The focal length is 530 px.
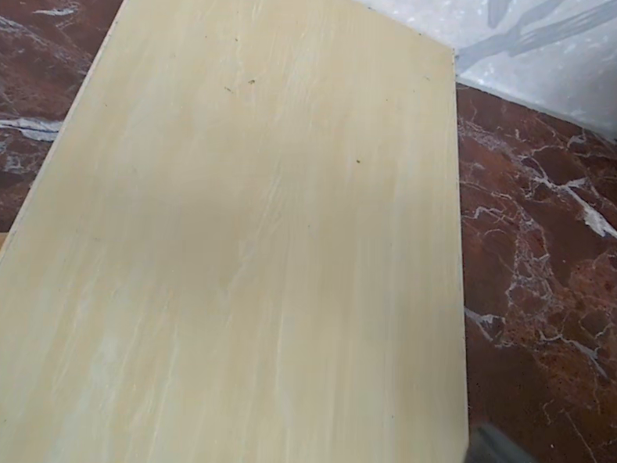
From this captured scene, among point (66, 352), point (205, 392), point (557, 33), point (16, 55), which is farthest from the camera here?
point (557, 33)

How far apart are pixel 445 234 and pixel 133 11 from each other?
284 mm

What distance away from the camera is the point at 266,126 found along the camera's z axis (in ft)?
1.26

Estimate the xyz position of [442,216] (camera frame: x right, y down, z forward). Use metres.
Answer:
(0.097, -0.014, 0.435)

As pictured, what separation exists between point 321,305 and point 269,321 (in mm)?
39

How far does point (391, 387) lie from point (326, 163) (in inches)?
5.78

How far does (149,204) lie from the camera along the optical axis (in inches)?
12.43

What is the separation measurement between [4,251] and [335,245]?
0.21m

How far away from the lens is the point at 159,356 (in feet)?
0.94

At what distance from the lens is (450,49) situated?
530 mm

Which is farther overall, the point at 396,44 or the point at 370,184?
the point at 396,44

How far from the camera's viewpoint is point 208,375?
0.980ft

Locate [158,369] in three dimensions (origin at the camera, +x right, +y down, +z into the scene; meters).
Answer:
(-0.083, 0.069, 0.285)

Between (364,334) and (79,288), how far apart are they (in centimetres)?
18.1

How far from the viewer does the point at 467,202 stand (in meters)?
0.46

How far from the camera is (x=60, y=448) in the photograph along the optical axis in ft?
0.82

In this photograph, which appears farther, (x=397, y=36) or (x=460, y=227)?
(x=397, y=36)

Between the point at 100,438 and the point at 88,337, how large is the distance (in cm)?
4.6

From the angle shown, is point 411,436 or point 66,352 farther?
point 411,436

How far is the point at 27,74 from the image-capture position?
355 millimetres

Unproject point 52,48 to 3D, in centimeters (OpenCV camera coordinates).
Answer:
(-20.1, -13.3, 37.1)

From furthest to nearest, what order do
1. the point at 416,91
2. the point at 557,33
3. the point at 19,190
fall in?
the point at 557,33
the point at 416,91
the point at 19,190

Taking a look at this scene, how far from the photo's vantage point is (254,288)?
0.33 m
